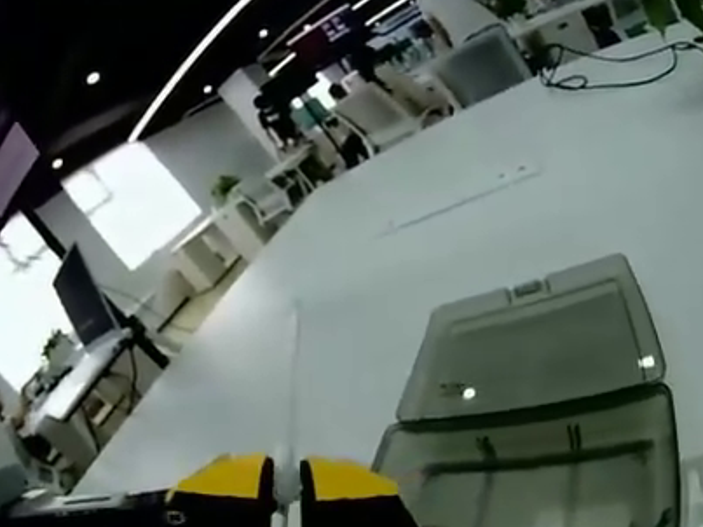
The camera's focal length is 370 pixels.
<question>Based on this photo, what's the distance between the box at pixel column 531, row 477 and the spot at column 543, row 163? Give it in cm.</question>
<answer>About 41.5 cm, straight-line.</answer>
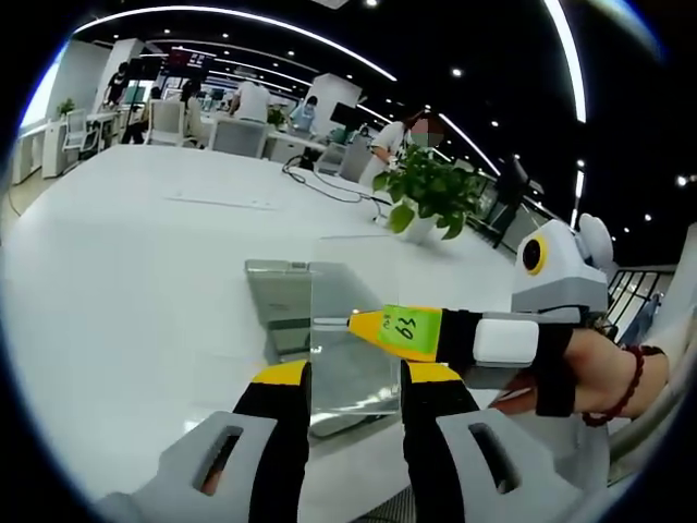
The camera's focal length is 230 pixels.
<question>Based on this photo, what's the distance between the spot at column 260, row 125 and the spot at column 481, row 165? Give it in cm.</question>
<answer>About 560.9 cm, straight-line.</answer>
